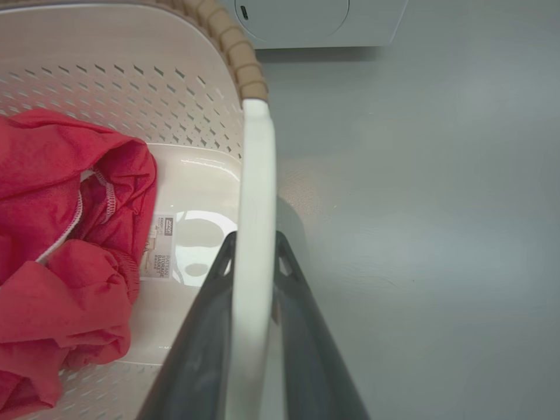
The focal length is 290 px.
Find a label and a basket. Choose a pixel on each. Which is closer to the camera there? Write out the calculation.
Label: at (156, 267), depth ~ 22.0 cm
Basket: at (140, 66), depth ~ 16.3 cm
Depths: 16.3 < 22.0
Answer: basket
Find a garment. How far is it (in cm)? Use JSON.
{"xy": [21, 237], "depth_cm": 17.3}
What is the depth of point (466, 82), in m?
0.23
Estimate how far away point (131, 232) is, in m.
0.21
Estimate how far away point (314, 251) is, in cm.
23.7
